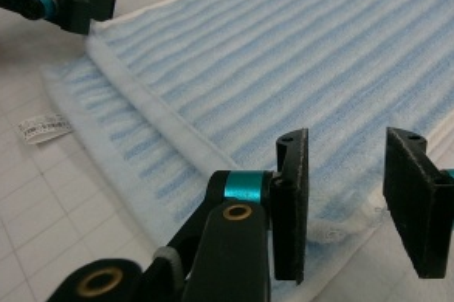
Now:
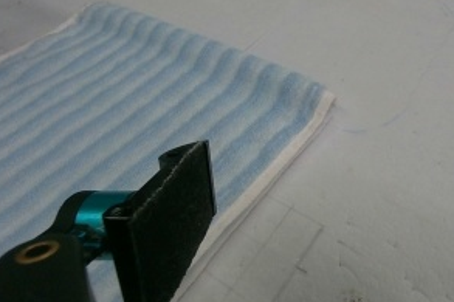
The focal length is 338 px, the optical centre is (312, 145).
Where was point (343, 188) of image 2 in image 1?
out of view
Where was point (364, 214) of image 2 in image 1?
out of view
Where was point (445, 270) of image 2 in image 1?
out of view
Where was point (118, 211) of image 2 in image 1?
on the gripper
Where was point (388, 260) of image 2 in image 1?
out of view
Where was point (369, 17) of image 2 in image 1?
out of view
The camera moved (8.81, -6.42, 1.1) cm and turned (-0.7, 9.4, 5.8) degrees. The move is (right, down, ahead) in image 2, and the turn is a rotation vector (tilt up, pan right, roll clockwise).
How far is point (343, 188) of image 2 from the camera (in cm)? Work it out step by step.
Match in image 1: out of view, so can't triangulate
Depth ~ 18.2 cm
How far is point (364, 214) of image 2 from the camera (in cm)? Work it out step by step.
Match in image 1: out of view, so can't triangulate
Depth ~ 17.1 cm
